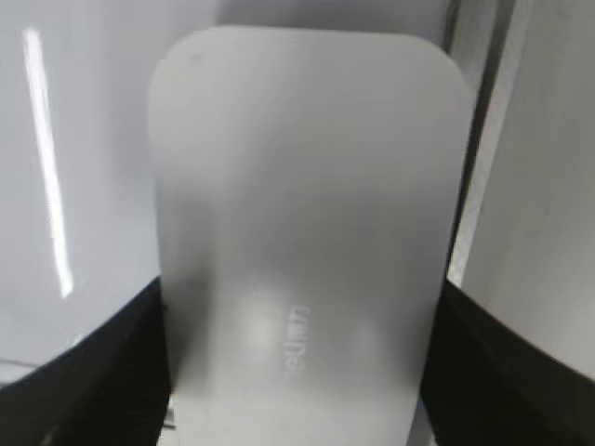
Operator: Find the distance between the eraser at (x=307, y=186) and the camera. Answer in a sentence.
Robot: Relative to the camera, the eraser at (x=307, y=186) sits at a depth of 0.089 m.
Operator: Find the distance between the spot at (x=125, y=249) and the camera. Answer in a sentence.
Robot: Relative to the camera, the spot at (x=125, y=249) sits at a depth of 0.148 m.
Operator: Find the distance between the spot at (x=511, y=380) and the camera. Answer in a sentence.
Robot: Relative to the camera, the spot at (x=511, y=380) sits at a depth of 0.072 m.
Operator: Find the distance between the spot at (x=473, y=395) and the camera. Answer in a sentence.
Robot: Relative to the camera, the spot at (x=473, y=395) sits at a depth of 0.082 m.
